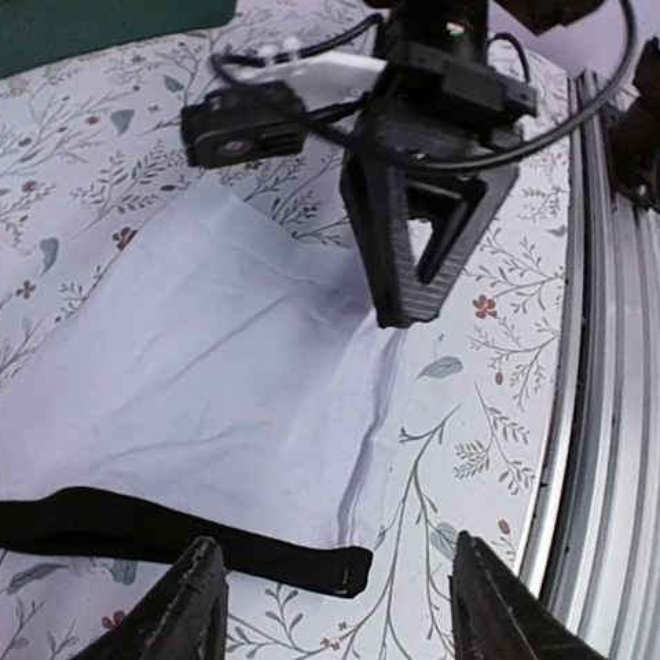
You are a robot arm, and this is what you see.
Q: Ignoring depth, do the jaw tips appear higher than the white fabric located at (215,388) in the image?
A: no
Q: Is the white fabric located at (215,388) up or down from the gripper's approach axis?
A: down
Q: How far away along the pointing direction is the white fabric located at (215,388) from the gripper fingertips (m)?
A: 0.130
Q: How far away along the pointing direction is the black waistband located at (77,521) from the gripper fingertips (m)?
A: 0.052
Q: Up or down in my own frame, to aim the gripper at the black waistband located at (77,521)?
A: down
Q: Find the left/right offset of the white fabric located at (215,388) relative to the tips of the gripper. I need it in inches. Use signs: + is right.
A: -2.5
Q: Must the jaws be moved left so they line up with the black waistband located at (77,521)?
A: yes
